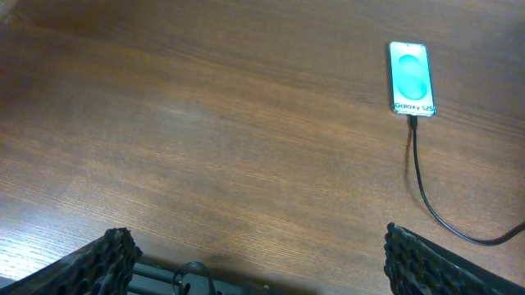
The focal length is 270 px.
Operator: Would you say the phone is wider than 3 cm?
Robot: yep
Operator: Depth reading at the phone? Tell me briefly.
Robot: Estimated at 45.3 cm.
